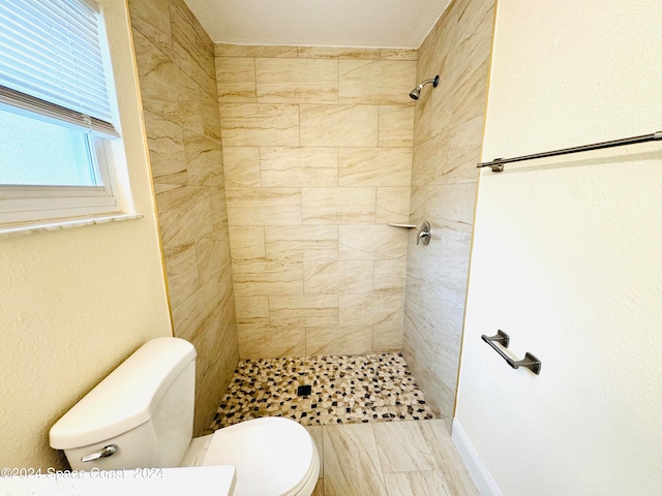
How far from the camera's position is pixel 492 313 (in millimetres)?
1088

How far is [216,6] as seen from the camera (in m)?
1.38

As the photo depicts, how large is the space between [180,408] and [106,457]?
240mm

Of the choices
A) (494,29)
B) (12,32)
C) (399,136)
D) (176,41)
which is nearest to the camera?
(12,32)

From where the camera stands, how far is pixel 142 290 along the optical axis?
3.21ft

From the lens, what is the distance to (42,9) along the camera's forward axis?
0.67 metres

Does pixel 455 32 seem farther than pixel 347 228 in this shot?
No

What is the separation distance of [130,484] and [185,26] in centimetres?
191

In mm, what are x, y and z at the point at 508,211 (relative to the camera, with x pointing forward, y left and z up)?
(975, -699, 145)

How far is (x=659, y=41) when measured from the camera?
53 cm

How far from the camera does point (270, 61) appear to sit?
1.74 meters

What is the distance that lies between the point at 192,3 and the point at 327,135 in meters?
1.01

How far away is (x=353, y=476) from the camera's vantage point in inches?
50.1

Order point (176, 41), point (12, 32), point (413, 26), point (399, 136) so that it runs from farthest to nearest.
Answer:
point (399, 136), point (413, 26), point (176, 41), point (12, 32)

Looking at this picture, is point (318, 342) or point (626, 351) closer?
point (626, 351)

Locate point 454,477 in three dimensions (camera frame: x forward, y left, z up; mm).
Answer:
(1256, -627, -1168)

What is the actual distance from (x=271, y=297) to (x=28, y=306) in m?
1.53

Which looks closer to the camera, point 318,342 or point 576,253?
point 576,253

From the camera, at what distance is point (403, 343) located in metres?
2.20

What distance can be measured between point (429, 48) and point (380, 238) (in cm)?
131

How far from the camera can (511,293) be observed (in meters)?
0.98

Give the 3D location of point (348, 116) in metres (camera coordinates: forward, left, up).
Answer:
(1.84, -0.13, 0.98)

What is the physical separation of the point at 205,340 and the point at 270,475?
868 millimetres
